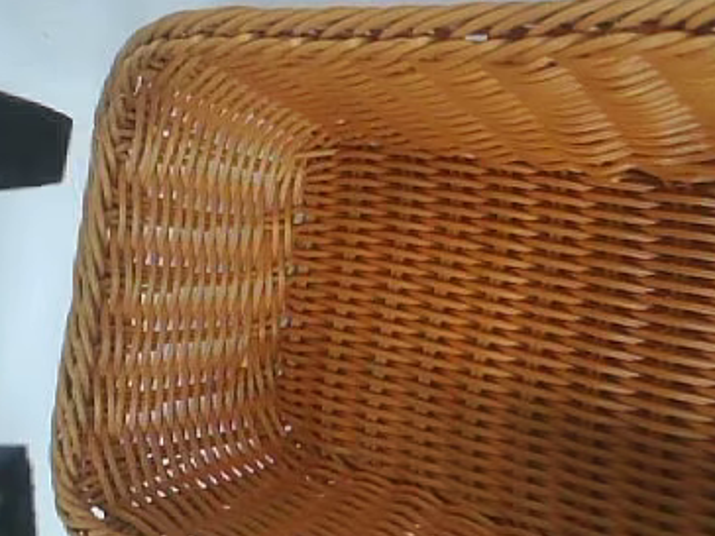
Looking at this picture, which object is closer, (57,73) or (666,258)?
(666,258)

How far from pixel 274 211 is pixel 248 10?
0.094m

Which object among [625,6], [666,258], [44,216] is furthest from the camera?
[44,216]

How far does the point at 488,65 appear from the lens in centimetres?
27.1

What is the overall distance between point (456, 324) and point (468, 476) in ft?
0.170

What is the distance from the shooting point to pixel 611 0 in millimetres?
242

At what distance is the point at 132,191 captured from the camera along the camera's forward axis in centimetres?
35.2

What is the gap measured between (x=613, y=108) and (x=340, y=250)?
5.55 inches

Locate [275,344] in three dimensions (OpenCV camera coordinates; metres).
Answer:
(-0.032, 0.030, 0.398)

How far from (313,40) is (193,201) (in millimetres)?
94

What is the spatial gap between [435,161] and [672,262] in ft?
0.316

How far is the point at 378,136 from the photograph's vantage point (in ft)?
1.212

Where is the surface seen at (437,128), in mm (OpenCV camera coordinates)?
(27, -47, 337)

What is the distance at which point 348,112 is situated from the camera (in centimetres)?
35.4

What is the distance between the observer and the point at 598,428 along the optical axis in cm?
31.7

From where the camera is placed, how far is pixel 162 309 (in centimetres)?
36.4

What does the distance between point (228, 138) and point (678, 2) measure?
0.190 m

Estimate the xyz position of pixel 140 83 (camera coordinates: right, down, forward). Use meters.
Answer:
(-0.073, -0.063, 0.345)

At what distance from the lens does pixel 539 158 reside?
328 millimetres

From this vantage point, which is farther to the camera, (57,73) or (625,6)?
(57,73)

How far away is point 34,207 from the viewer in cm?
51.6

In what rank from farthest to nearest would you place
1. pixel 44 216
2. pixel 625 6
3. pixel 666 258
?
pixel 44 216, pixel 666 258, pixel 625 6

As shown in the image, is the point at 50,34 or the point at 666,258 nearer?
the point at 666,258
